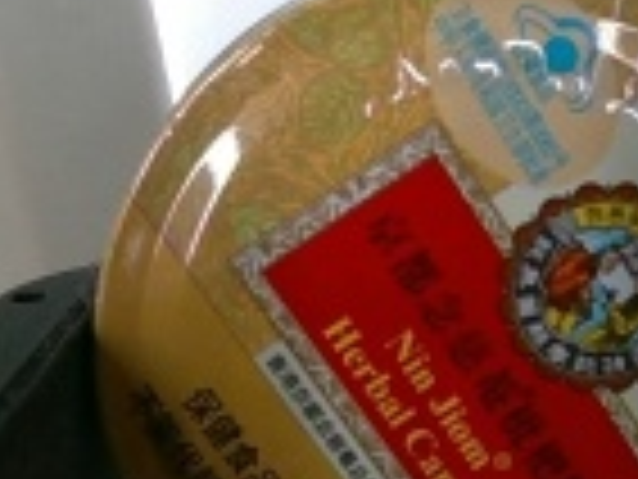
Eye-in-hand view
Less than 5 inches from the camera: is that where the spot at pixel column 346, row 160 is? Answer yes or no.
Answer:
Yes
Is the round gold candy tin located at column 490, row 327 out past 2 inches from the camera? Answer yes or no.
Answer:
Yes
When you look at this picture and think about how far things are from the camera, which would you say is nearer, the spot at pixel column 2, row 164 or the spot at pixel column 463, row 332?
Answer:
The spot at pixel column 463, row 332
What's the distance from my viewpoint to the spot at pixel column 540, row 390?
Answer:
Roughly 3.2 inches
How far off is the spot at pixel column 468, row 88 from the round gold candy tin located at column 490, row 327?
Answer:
Roughly 0.8 inches
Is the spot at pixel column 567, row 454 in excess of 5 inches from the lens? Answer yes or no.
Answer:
No
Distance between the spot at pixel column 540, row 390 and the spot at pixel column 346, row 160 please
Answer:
Roughly 1.0 inches
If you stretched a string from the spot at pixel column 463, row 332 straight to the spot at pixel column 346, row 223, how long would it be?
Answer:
Roughly 0.5 inches
